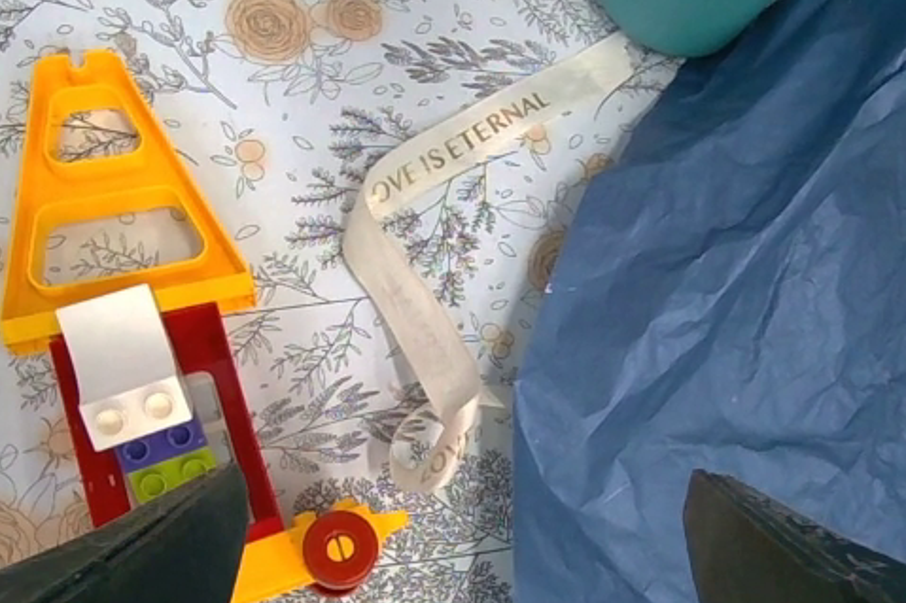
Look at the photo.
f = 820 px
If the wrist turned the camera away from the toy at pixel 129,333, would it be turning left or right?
Right.
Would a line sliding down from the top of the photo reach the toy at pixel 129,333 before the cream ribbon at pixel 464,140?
No.
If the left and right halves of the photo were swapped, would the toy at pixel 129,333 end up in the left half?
No.
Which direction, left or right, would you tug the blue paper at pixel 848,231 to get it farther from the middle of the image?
Right.
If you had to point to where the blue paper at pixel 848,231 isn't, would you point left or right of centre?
Left.
